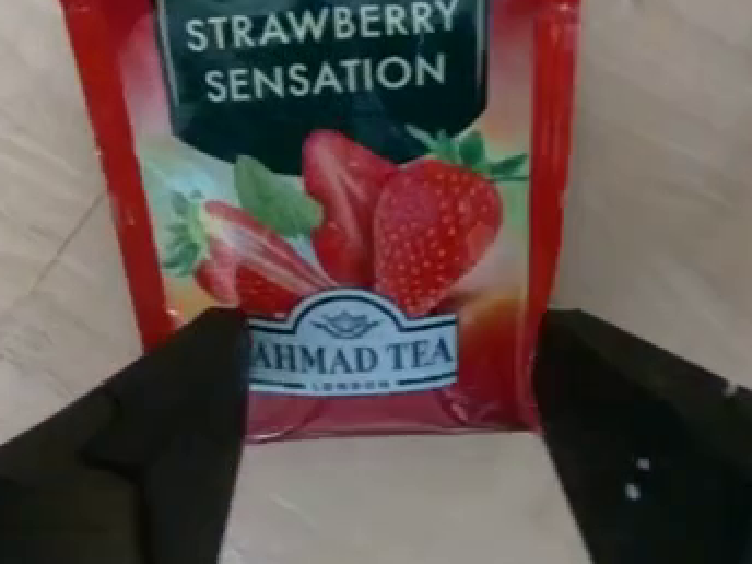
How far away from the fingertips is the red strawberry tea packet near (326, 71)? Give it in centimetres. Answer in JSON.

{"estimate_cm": 4.5}

